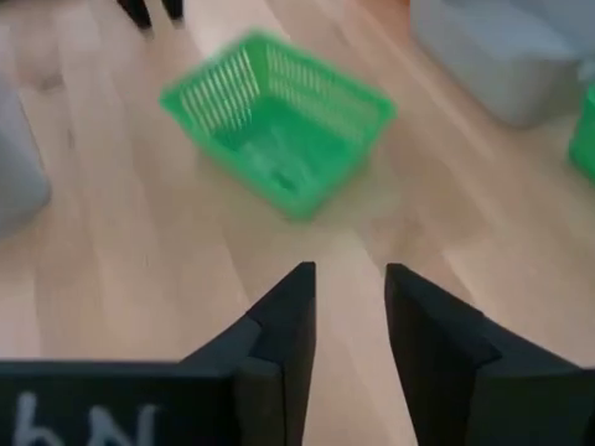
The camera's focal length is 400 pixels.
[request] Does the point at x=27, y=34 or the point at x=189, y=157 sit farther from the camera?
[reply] the point at x=27, y=34
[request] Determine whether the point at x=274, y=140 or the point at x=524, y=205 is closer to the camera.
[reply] the point at x=524, y=205
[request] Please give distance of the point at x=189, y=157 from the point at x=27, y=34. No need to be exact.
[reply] 294 mm
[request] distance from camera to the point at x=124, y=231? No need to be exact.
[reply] 315 mm
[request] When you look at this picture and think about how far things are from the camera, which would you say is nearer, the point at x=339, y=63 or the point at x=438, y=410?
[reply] the point at x=438, y=410
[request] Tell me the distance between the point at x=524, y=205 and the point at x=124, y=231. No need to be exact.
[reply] 309 mm
